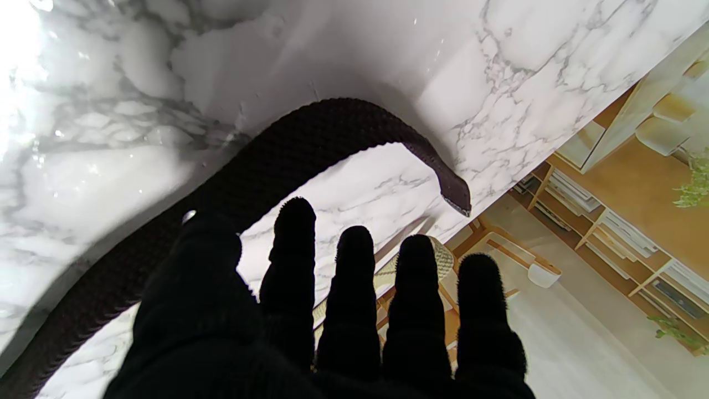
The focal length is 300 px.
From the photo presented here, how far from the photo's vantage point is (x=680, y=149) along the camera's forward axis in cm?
57.6

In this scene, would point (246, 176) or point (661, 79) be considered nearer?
point (246, 176)

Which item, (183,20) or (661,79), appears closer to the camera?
(183,20)

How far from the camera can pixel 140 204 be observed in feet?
0.409

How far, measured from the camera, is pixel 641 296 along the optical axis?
20.47 inches

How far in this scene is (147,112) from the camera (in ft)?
0.324

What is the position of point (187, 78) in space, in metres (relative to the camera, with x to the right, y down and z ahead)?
(-0.052, -0.043, 0.098)

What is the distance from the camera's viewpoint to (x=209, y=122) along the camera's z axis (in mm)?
114

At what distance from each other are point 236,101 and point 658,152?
819 millimetres

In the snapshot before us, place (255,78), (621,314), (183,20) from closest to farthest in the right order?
(183,20) < (255,78) < (621,314)

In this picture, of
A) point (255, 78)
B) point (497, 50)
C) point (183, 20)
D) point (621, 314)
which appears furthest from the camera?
point (621, 314)

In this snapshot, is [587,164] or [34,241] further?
[587,164]

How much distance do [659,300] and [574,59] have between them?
0.523 metres

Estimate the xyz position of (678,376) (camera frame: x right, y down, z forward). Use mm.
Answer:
(521, 259, 464)

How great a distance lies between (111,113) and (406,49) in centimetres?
11.8

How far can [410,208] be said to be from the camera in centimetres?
29.0

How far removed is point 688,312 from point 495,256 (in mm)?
301

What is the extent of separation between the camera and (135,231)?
5.16 inches

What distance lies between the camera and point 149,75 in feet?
0.300

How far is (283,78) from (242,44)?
2.0 cm

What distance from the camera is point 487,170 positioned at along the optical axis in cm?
32.7

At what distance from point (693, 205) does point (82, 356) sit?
0.875 metres

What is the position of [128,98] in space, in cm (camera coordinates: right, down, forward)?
(-6.8, -3.5, 9.3)
